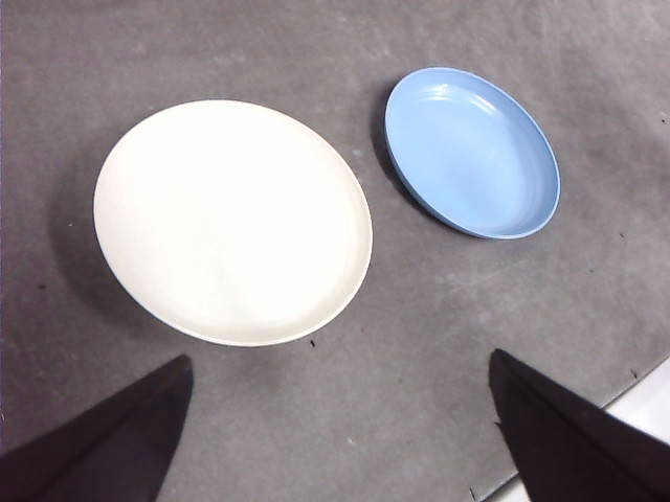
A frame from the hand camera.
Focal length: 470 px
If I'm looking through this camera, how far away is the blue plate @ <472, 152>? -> Approximately 0.505 meters.
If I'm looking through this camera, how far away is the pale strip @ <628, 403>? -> Approximately 0.441 meters.
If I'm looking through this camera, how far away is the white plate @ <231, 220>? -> Approximately 0.372 meters.
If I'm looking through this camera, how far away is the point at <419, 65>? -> Approximately 0.538 meters.
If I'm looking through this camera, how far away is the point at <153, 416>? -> Approximately 0.101 meters.
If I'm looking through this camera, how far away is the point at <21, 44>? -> Approximately 0.372 meters.
